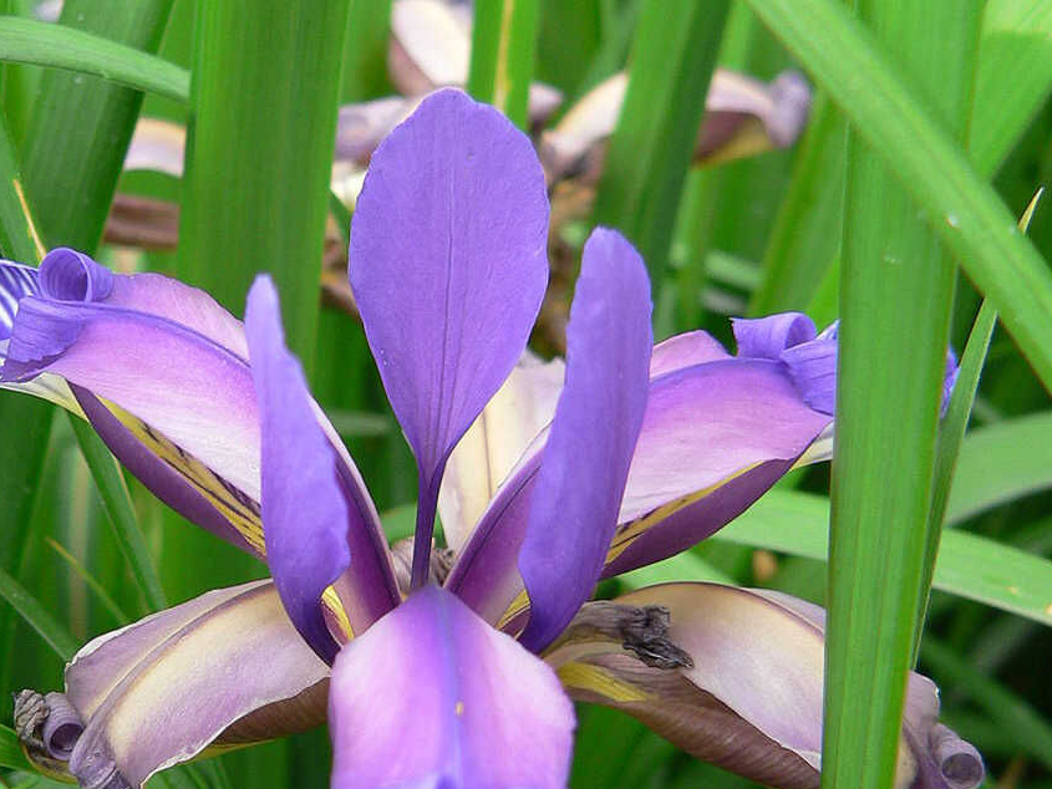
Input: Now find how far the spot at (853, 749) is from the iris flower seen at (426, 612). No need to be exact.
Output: 3 centimeters
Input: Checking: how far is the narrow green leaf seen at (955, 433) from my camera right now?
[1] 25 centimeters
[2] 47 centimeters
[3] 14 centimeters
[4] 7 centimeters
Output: [3]
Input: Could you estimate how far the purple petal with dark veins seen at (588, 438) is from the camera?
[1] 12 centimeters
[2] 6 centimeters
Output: [1]
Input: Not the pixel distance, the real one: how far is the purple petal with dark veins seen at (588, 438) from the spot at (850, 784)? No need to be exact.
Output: 3 centimeters
